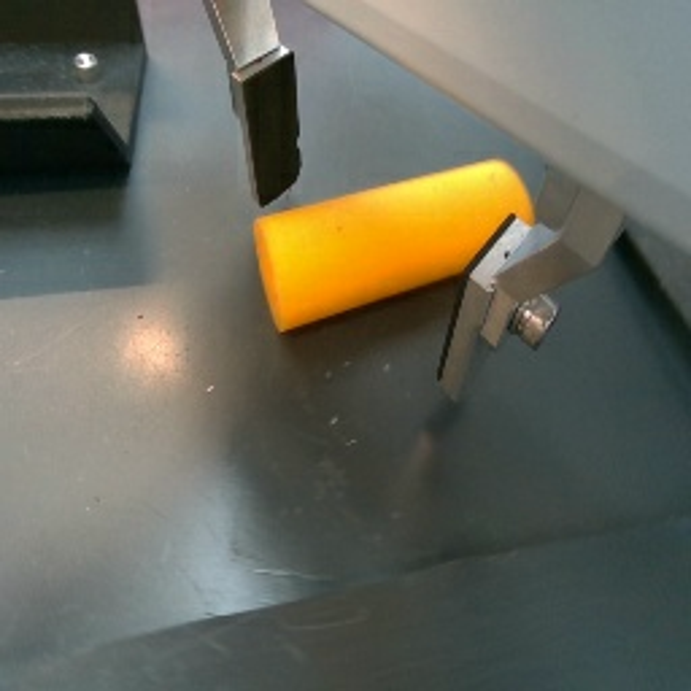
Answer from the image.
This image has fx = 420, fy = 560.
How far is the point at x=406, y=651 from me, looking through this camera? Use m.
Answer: The point at x=406, y=651 sits 0.083 metres from the camera.
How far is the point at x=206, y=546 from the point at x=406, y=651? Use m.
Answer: Measured point to point, the point at x=206, y=546 and the point at x=406, y=651 are 0.056 metres apart.
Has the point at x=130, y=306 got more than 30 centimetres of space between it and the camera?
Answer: No
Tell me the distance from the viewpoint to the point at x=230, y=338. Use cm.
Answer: From the viewpoint of this photo, the point at x=230, y=338 is 14.3 centimetres away.
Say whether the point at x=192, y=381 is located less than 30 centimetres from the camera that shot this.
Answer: Yes
